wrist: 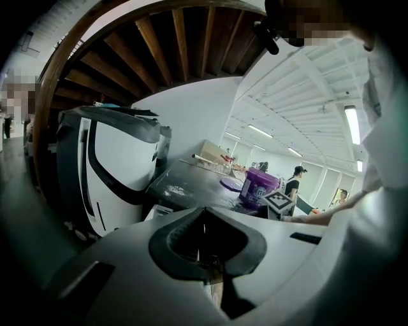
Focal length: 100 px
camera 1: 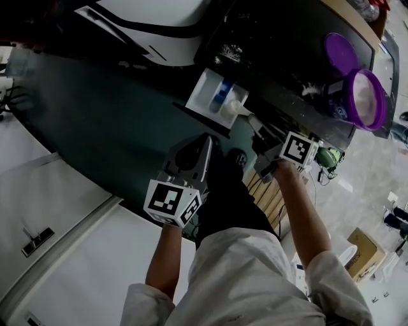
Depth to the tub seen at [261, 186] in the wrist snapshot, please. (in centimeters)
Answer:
37.6 cm
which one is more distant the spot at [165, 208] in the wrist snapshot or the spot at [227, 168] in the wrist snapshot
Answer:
the spot at [227, 168] in the wrist snapshot
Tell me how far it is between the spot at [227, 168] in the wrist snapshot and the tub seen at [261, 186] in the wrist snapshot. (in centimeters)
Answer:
73.1 cm
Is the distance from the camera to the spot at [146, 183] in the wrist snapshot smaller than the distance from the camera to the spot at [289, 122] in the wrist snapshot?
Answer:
yes
